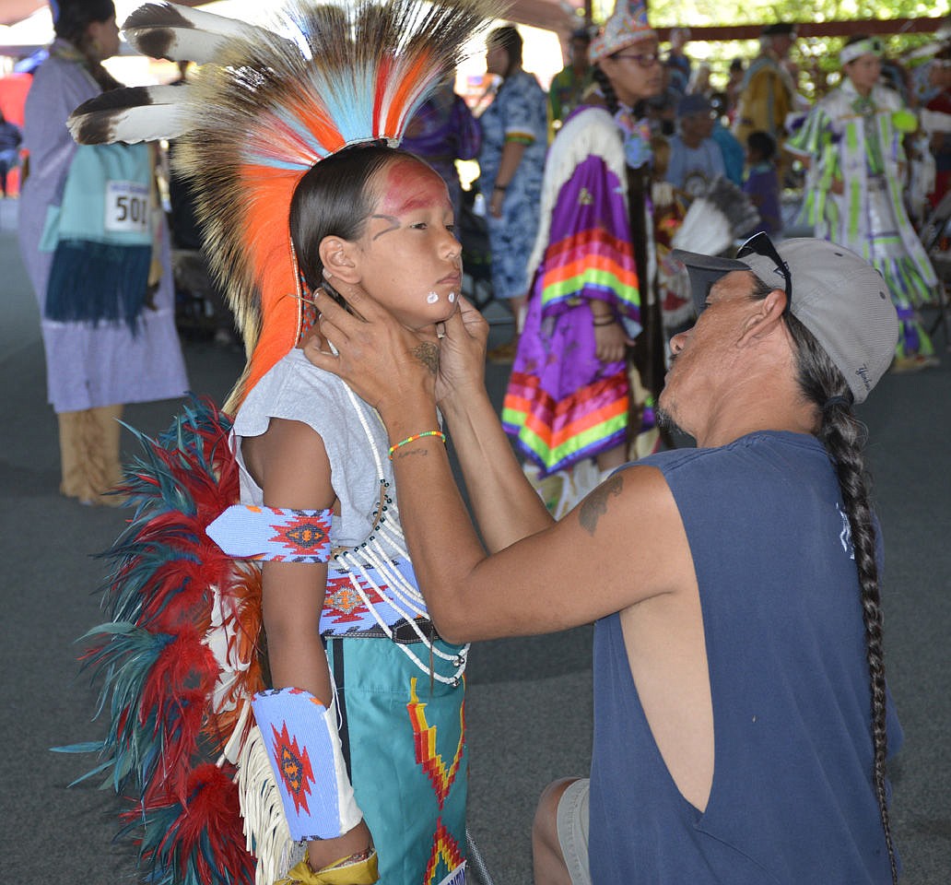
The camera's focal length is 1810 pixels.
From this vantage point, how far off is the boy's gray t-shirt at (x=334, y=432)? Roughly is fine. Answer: Around 197 centimetres.
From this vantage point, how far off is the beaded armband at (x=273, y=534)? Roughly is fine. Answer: Around 191 centimetres.
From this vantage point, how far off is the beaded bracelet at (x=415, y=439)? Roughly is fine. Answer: Around 193 centimetres.
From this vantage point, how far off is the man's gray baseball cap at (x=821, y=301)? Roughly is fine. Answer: Around 192 centimetres.
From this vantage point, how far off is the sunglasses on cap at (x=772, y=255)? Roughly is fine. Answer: Around 198 centimetres.
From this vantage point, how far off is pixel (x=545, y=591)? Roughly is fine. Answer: Around 182 centimetres.
